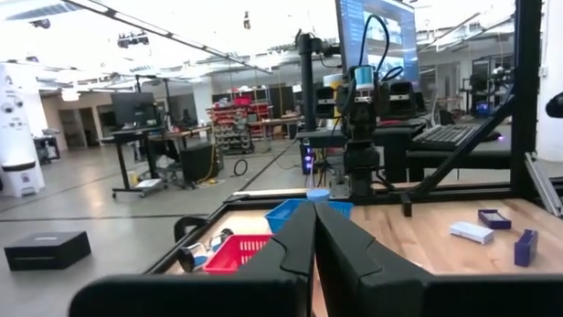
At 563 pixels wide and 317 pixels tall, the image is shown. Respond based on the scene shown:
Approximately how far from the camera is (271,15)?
4260 millimetres

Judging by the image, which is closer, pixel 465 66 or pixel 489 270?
pixel 489 270

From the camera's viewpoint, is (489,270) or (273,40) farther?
(273,40)

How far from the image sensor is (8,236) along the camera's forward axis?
2.633 meters

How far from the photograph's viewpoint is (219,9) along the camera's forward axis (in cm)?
424.1

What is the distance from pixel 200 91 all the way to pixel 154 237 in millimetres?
2861

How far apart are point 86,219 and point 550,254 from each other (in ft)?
10.832

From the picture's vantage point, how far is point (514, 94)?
59.7 cm

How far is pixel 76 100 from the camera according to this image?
4.786 metres

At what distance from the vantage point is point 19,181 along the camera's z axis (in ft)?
11.616

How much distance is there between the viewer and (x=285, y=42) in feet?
14.243

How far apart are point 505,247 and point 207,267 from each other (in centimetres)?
45.8

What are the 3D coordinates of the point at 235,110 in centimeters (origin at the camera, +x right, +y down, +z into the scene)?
(-69.1, -72.7, 447.6)

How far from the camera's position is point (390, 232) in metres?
0.545

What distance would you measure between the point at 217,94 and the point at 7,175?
275.4 cm

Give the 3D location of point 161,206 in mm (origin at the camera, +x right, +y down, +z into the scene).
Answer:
(-1199, 475, 2964)

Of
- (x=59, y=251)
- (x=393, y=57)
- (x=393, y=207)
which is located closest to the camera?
(x=393, y=207)

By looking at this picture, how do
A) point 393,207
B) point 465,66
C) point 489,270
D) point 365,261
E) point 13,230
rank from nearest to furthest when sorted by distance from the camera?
point 365,261, point 489,270, point 393,207, point 13,230, point 465,66

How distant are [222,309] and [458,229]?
570mm

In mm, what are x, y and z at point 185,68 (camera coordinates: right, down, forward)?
(-1451, -1363, 4530)

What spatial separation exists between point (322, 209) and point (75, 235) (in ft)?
8.618

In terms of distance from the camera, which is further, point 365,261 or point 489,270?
point 489,270

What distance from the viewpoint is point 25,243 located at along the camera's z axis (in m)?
2.124
